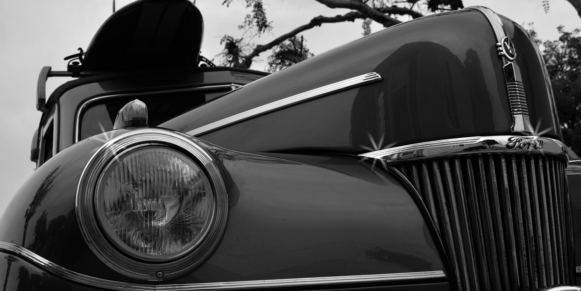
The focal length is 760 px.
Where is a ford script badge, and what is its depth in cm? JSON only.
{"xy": [523, 143], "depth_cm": 130.1}
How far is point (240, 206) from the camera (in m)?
1.16
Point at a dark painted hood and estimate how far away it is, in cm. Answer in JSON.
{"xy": [393, 106], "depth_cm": 137.1}
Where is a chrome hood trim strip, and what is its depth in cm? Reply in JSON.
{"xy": [472, 148], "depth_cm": 128.7}
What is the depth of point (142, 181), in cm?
110.5
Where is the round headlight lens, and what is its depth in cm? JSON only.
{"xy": [154, 202], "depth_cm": 110.0}
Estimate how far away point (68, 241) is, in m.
1.07
